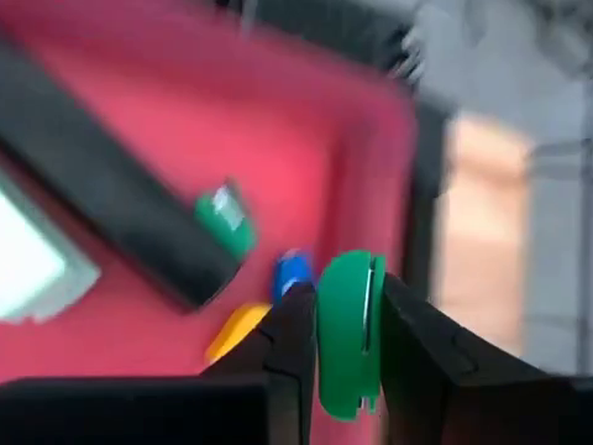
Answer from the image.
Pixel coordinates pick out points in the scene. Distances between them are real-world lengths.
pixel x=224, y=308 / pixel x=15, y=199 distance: 111 mm
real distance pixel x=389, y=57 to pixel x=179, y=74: 154 mm
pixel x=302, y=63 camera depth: 197 mm
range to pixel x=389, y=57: 284 mm
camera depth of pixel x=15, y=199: 150 mm
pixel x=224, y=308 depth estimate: 218 mm
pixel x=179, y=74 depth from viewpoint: 210 mm
